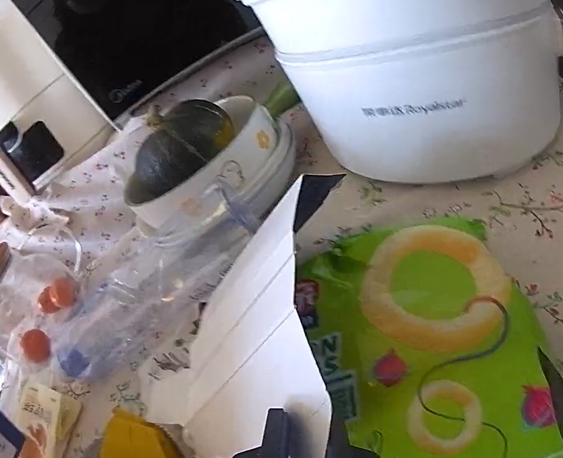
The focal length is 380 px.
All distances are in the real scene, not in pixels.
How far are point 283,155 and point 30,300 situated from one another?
0.366 metres

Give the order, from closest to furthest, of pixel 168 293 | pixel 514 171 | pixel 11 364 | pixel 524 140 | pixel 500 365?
1. pixel 500 365
2. pixel 524 140
3. pixel 514 171
4. pixel 168 293
5. pixel 11 364

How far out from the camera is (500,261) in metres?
0.200

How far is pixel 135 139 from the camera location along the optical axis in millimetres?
469

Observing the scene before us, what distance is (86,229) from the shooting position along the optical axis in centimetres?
51.8

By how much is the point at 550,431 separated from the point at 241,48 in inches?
18.57

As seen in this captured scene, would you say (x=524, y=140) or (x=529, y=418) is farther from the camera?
(x=524, y=140)

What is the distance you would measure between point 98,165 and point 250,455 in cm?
49.2

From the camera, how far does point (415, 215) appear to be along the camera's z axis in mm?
258

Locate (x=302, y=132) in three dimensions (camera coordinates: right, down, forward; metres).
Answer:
(0.022, -0.107, 0.412)

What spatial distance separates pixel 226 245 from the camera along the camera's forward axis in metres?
0.271

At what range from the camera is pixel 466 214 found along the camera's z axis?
23.9 centimetres

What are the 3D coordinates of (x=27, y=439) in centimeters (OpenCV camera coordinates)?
(-25.7, 18.5, 27.1)

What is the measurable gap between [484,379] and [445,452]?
0.035 m

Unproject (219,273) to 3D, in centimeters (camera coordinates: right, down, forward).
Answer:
(-4.5, 3.1, 27.4)

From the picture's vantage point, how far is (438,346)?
0.148 meters

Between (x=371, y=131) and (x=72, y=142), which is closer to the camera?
(x=371, y=131)

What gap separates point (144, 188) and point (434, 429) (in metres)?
0.298

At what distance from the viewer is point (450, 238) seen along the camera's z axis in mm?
190

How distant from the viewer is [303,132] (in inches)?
16.25

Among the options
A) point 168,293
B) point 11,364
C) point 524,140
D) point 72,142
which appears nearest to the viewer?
point 524,140

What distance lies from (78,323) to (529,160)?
0.391 m

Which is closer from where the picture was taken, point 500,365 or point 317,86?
point 500,365
